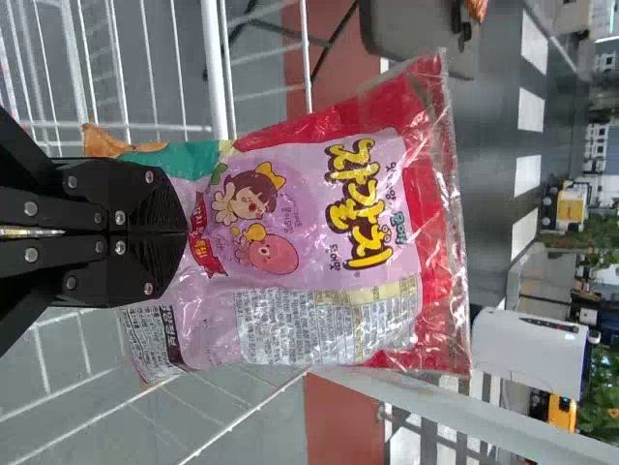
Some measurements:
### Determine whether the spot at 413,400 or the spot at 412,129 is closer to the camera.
spot at 412,129

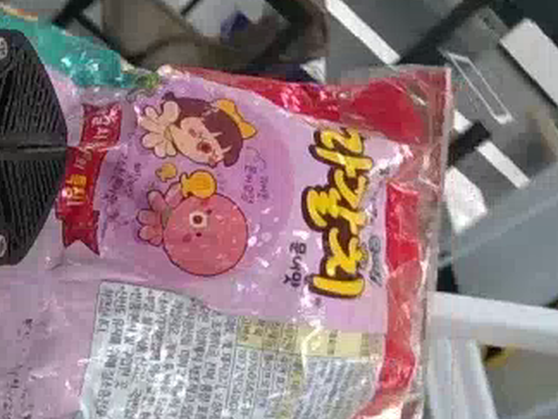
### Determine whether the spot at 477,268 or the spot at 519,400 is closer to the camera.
spot at 519,400

